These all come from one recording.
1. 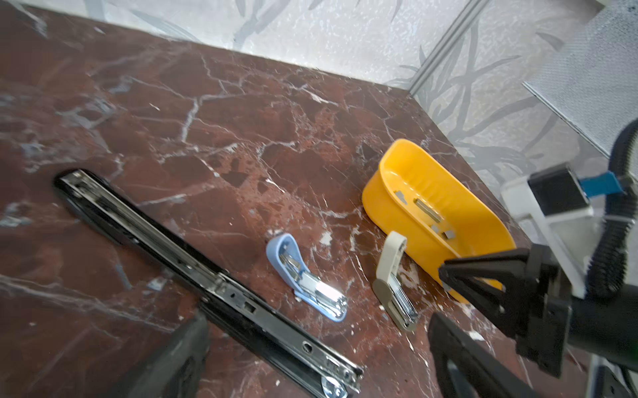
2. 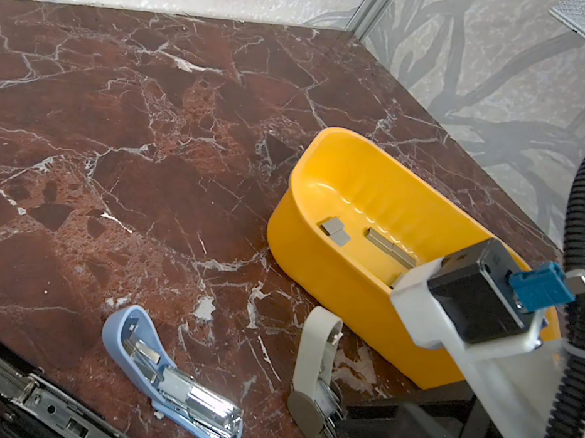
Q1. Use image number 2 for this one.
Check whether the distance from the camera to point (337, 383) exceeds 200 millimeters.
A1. Yes

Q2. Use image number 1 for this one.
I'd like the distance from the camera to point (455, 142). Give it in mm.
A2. 725 millimeters

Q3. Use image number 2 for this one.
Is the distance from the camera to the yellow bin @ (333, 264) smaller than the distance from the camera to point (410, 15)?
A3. Yes

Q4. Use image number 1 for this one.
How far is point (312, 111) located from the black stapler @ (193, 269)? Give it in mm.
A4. 329 millimeters

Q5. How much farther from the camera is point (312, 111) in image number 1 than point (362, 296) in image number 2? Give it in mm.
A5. 80 millimeters

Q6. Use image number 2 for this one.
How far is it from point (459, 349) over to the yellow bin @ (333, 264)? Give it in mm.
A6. 132 millimeters

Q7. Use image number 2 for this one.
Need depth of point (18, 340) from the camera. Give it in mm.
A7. 224 millimeters

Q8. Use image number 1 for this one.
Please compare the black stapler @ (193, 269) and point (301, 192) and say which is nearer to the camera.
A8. The black stapler @ (193, 269)

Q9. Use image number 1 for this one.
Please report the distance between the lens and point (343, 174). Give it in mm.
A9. 362 millimeters

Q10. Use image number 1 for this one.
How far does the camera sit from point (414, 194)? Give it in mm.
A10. 419 millimeters

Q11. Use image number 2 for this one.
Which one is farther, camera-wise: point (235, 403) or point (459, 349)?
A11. Point (235, 403)

